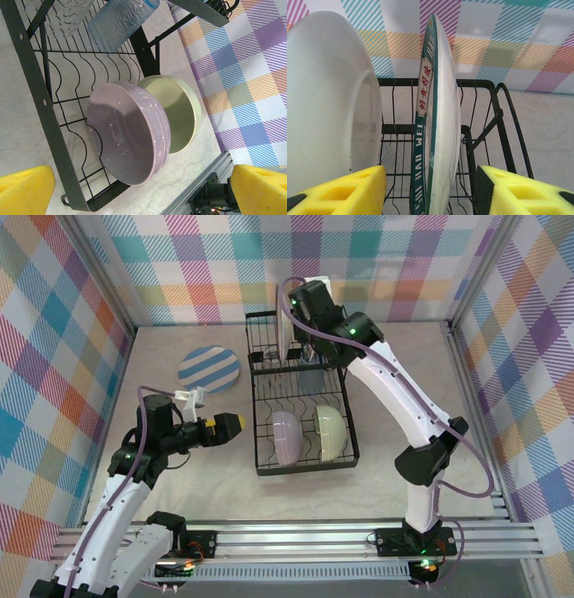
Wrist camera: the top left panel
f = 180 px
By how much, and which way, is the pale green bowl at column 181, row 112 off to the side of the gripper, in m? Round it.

right 0.08

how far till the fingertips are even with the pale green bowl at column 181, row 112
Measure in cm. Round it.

25

